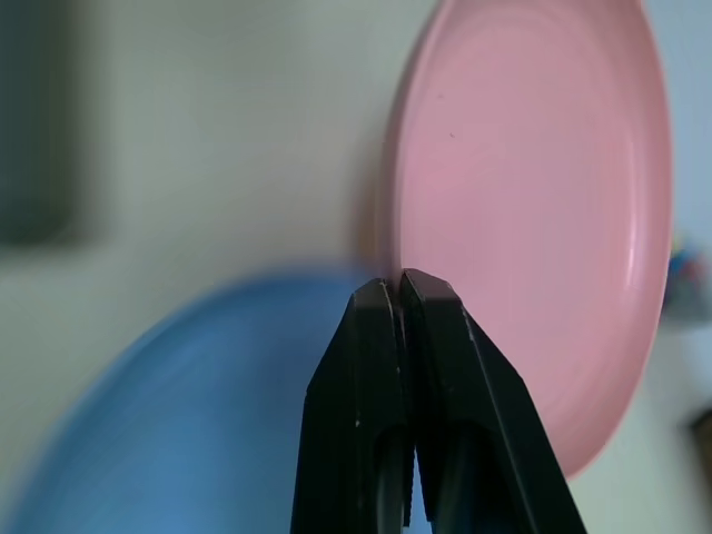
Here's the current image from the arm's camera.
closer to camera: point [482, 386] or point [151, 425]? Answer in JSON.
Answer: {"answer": "point [482, 386]"}
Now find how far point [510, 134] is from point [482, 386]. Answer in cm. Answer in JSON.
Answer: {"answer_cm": 11.5}
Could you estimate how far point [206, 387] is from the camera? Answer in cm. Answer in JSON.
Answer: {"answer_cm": 13.8}
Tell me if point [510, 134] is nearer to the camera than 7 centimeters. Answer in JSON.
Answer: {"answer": false}
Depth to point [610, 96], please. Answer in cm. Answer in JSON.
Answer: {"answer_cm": 19.0}
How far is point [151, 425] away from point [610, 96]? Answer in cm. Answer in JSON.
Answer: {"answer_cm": 21.8}
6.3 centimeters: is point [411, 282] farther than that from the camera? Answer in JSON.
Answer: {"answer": true}
